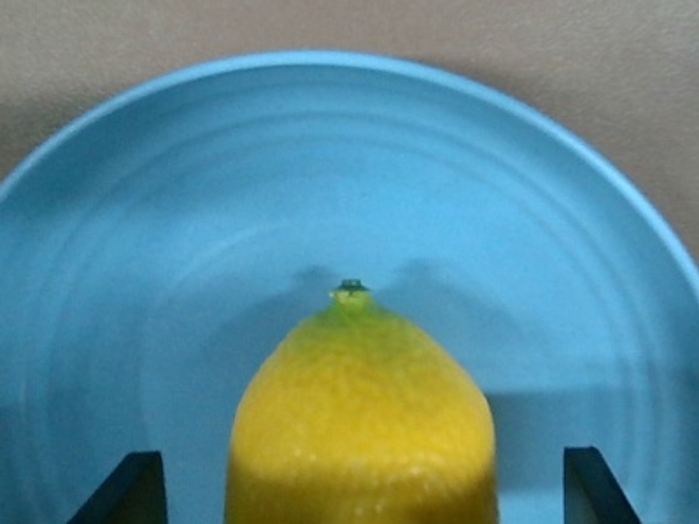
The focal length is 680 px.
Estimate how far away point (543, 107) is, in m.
0.17
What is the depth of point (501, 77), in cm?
16.5
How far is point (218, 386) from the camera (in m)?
0.18
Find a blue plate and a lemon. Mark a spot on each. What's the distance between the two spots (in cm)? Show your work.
Blue plate: pixel (109, 246), depth ~ 16.4 cm
Lemon: pixel (363, 472), depth ~ 12.1 cm
Difference across the image ~ 7.5 cm
Depth difference = 16.4 - 12.1 = 4.3 cm
Distance = sqrt(difference across the image**2 + depth difference**2) = sqrt(7.5**2 + 4.3**2) = 8.6 cm
